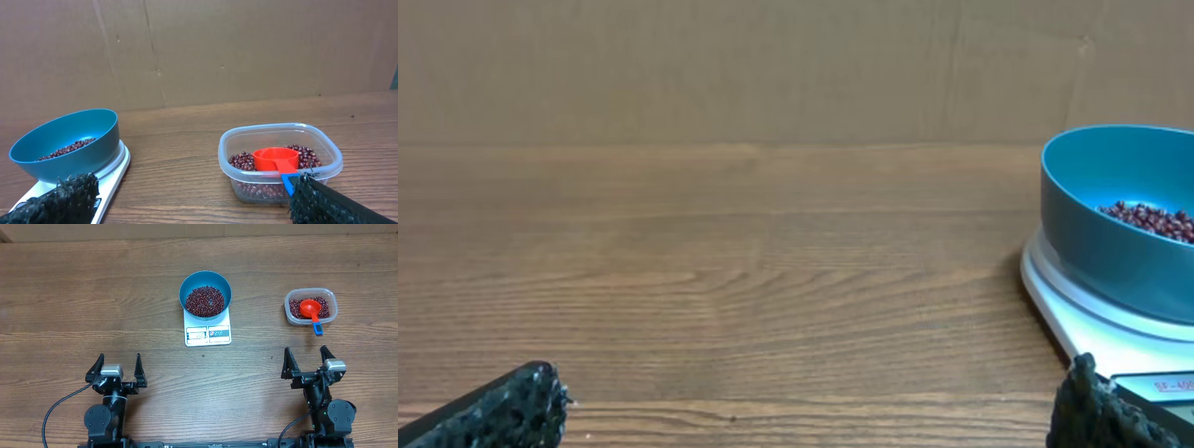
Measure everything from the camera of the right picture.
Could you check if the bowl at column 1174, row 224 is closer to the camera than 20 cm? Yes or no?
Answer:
no
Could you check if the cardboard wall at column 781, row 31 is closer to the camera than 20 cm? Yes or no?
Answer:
no
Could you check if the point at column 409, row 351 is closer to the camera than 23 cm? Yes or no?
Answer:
no
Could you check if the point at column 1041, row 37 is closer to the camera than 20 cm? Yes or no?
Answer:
no
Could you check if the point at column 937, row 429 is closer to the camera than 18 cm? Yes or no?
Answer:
no
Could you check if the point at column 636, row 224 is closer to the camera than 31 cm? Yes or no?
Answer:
no
